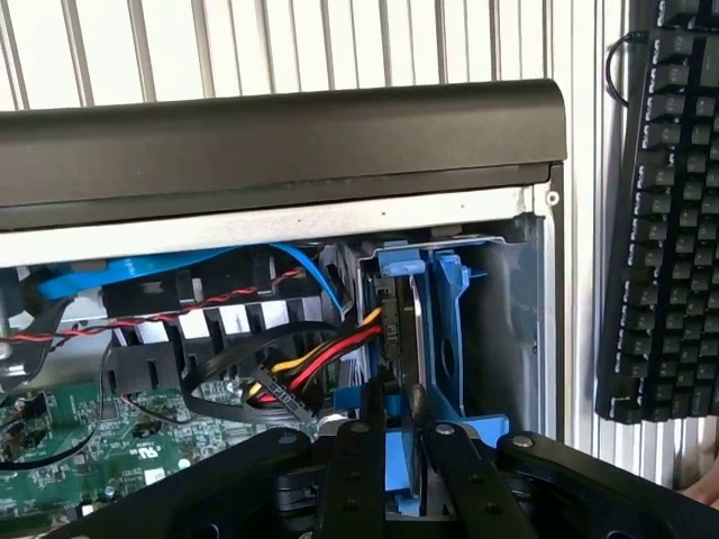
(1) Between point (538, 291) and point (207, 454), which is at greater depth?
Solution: point (207, 454)
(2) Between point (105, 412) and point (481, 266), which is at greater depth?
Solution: point (105, 412)
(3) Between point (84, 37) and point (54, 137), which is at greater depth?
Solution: point (84, 37)
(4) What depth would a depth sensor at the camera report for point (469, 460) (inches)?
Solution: 3.6
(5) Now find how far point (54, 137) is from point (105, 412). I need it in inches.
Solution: 9.2
